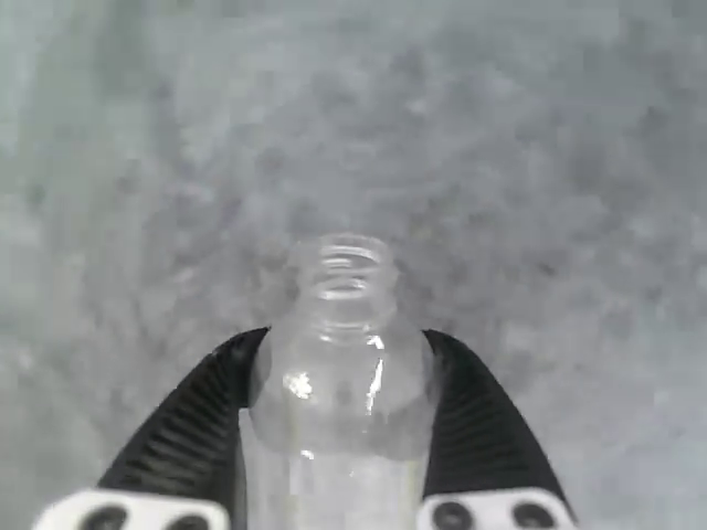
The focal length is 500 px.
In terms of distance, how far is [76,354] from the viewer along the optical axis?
13.4 cm

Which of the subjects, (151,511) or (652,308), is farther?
(652,308)

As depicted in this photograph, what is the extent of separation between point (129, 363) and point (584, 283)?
0.120 m

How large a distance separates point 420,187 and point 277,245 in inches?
1.45

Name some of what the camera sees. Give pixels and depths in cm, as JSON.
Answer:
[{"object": "grey table", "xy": [529, 166], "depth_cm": 11.2}]

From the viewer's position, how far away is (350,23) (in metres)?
0.101

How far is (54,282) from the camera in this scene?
12.5cm

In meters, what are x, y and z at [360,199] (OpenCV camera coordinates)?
(-0.001, -0.015, 0.115)

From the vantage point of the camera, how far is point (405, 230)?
11.8cm

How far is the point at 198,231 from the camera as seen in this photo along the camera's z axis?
0.119m

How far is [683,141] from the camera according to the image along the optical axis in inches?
4.30

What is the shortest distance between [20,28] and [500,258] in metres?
0.116

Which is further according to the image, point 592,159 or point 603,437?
point 603,437

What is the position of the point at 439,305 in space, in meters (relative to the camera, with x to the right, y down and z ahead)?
(0.019, 0.010, 0.126)

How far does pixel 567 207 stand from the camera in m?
0.116

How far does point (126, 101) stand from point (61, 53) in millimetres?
15

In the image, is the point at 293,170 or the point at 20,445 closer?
the point at 293,170

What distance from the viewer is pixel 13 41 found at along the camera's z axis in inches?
4.05
